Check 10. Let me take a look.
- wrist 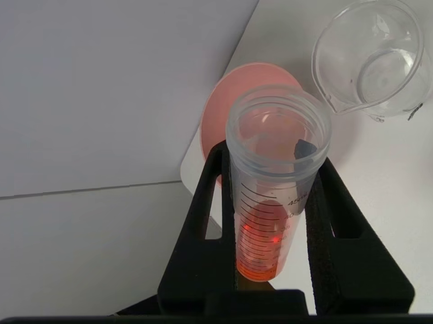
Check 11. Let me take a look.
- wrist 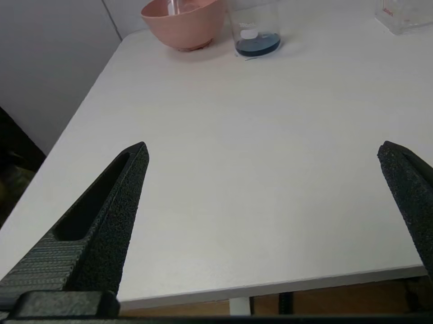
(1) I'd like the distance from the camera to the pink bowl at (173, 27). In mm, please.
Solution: 468 millimeters
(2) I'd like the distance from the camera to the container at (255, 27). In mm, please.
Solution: 416 millimeters
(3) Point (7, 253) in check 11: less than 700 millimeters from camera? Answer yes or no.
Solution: yes
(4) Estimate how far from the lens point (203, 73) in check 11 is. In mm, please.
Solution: 451 millimeters
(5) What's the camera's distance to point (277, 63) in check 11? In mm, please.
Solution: 420 millimeters
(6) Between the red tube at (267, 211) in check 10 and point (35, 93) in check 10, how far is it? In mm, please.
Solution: 286 millimeters
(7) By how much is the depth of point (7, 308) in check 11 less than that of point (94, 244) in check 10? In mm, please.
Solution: 433 millimeters
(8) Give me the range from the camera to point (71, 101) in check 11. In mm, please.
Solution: 839 millimeters
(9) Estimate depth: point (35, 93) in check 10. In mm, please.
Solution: 298 millimeters
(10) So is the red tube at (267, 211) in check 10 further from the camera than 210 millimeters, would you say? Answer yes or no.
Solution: no
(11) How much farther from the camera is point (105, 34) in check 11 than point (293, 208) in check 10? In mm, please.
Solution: 583 millimeters
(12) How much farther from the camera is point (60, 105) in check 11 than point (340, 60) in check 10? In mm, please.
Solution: 574 millimeters
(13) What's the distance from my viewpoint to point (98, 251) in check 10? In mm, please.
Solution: 515 millimeters
